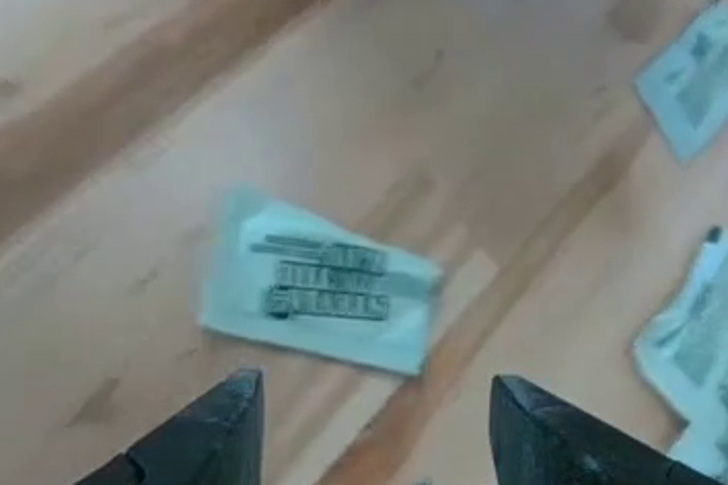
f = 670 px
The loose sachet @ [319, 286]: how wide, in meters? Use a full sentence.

The span of the loose sachet @ [319, 286] from edge to edge is 0.033 m.

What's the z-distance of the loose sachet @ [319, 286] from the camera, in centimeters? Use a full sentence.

The depth of the loose sachet @ [319, 286] is 16.7 cm.

